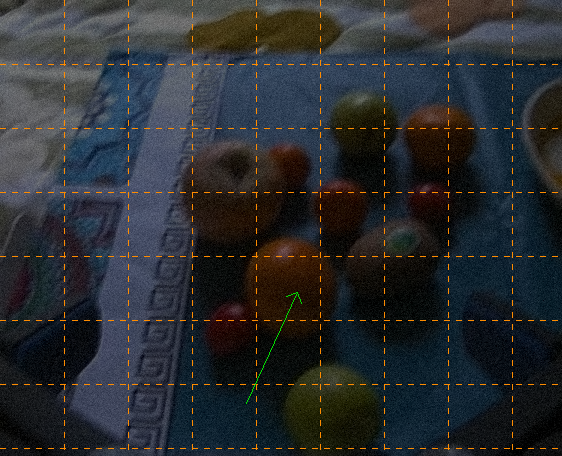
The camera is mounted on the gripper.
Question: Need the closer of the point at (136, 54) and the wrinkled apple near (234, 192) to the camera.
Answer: wrinkled apple near (234, 192)

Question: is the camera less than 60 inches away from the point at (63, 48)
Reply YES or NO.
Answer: YES.

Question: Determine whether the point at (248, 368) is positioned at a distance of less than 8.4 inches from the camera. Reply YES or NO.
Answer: NO.

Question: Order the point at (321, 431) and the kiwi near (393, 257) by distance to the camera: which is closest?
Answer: point at (321, 431)

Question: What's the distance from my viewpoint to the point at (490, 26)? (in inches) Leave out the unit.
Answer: 35.2

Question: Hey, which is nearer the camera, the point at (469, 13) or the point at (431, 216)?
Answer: point at (431, 216)

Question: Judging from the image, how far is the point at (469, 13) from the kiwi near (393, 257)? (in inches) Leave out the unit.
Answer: 29.1

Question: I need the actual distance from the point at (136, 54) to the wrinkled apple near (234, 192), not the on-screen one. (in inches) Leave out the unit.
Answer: 10.6

